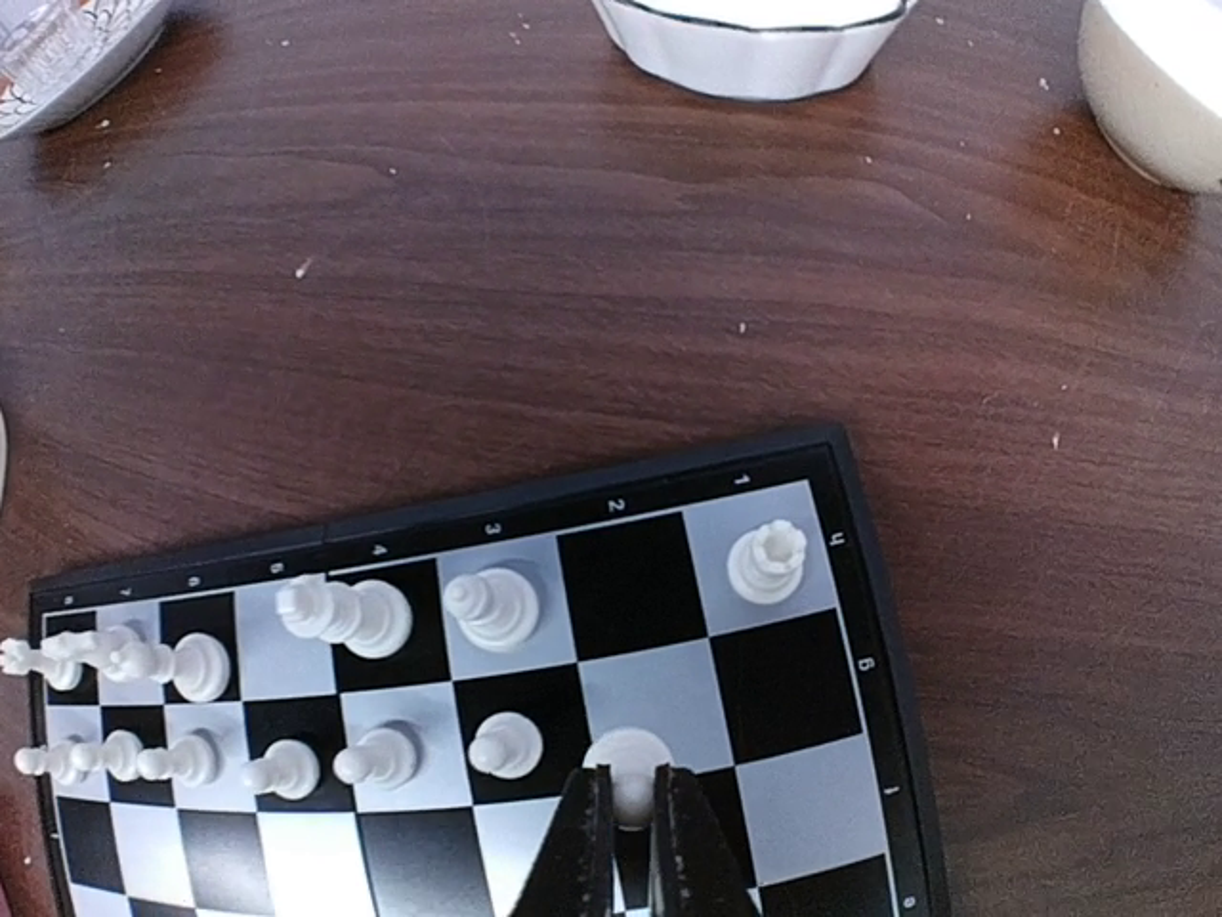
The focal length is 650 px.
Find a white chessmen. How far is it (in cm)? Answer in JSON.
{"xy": [493, 602], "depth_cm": 13.2}
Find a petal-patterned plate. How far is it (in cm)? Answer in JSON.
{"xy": [134, 23], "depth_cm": 25.6}
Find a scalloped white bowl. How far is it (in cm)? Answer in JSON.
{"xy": [732, 48], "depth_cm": 19.1}
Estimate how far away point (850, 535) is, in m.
0.153
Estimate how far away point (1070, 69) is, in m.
0.231
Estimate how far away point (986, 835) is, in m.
0.137
